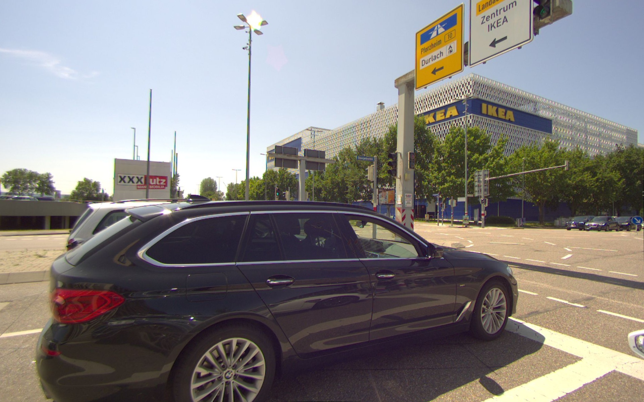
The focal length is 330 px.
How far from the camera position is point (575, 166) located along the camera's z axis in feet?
181

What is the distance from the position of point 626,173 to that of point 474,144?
128 feet

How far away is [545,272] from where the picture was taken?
7207 mm

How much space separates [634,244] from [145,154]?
32325 mm

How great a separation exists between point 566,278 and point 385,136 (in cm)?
6149

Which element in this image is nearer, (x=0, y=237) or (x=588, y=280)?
(x=588, y=280)

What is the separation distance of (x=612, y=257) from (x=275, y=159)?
22398mm

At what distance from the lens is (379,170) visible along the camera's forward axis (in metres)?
68.6

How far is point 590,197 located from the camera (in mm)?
69359

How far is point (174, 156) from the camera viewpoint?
52026 mm

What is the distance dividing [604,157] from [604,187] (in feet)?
61.6

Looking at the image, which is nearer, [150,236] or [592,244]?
[150,236]

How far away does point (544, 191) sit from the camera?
52014 mm

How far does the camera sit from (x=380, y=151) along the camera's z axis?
67.1 metres

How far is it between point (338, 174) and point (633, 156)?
65354 mm

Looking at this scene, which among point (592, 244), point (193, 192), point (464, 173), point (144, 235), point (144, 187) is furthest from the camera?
point (464, 173)

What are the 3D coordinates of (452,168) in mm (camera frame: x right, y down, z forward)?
(21179, -5530, 54554)

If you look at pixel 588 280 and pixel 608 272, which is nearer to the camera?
pixel 588 280

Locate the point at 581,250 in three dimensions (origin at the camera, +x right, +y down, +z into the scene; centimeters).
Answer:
(912, 159, 1172)

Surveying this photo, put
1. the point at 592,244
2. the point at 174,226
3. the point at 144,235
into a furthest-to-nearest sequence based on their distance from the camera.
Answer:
1. the point at 592,244
2. the point at 174,226
3. the point at 144,235

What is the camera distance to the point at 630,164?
65943mm

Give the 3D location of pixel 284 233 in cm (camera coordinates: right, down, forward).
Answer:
(-49, 35, 404)

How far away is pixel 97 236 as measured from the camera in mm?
2062
